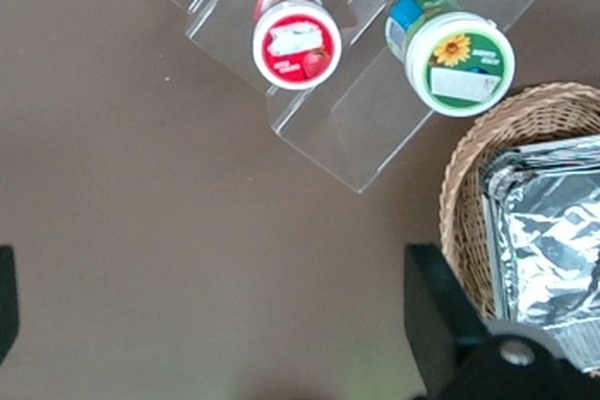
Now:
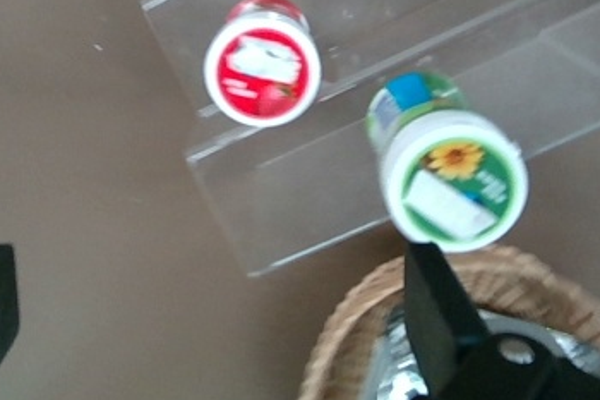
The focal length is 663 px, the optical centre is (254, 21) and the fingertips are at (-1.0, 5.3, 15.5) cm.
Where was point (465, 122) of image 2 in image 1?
[449, 21]
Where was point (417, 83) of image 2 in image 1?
[411, 3]
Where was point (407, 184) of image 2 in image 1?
[428, 81]
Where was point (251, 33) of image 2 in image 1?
[275, 25]
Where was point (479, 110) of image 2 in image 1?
[460, 4]
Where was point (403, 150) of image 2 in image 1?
[415, 59]
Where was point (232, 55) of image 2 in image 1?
[270, 46]
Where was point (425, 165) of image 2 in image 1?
[434, 63]
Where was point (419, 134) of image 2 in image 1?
[421, 44]
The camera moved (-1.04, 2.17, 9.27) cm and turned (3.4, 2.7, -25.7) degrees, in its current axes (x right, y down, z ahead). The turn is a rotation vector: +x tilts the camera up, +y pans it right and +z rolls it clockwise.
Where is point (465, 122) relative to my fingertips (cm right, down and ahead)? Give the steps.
Same point in image 1: (449, 21)
Lens distortion: small
With the camera's turn undone = (449, 21) rotated by (-3.4, -2.7, 25.7) degrees = (390, 136)
Disparity in x = 390 - 465 = -75 px
Pixels from centre = 390 - 254 = 136 px
Depth = (focal length · move right - pixels from centre · move ahead) / disparity = (663 · (-1.04) - 136 · 9.27) / (-75) = (-689.52 - 1260.72) / (-75) = -1950.24 / (-75) = 26.0 cm
Right of the camera = (x - centre x) · depth / focal length = (465 - 254) · 26.0 / 663 = 8.3 cm
Down from the camera = (y - centre y) · depth / focal length = (122 - 21) · 26.0 / 663 = 4.0 cm
Offset = (right, down, depth) - fingertips = (8.3, 4.0, 26.0) - (-1.0, 5.3, 15.5) = (9.3, -1.3, 10.5) cm
Is that point where the fingertips would close? no
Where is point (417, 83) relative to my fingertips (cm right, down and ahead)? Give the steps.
Same point in image 1: (411, 3)
Lens distortion: small
With the camera's turn undone = (411, 3) rotated by (-3.4, -2.7, 25.7) degrees = (363, 104)
Disparity in x = 363 - 417 = -54 px
Pixels from centre = 363 - 254 = 109 px
Depth = (focal length · move right - pixels from centre · move ahead) / disparity = (663 · (-1.04) - 109 · 9.27) / (-54) = (-689.52 - 1010.43) / (-54) = -1699.95 / (-54) = 31.5 cm
Right of the camera = (x - centre x) · depth / focal length = (417 - 254) · 31.5 / 663 = 7.7 cm
Down from the camera = (y - centre y) · depth / focal length = (83 - 21) · 31.5 / 663 = 2.9 cm
Offset = (right, down, depth) - fingertips = (7.7, 2.9, 31.5) - (-1.0, 5.3, 15.5) = (8.7, -2.4, 16.0) cm
Is that point where the fingertips would close? no
